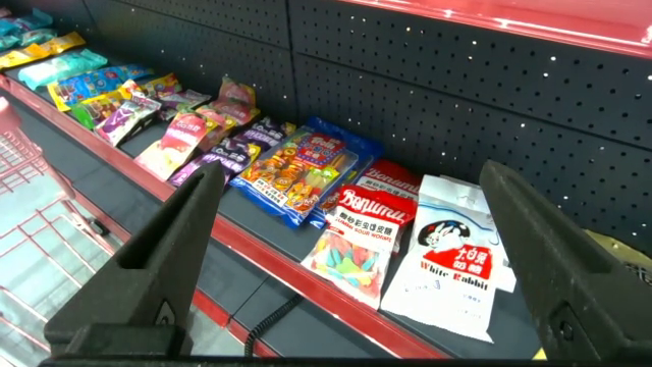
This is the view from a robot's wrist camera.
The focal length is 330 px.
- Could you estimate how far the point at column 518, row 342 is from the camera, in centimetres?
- 42.2 centimetres
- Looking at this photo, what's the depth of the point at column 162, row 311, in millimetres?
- 79 millimetres
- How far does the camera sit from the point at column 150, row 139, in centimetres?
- 74.4 centimetres
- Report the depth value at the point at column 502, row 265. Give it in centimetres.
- 46.2 centimetres
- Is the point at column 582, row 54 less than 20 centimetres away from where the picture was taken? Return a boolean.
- false
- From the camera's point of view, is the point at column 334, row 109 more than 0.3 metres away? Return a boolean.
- true
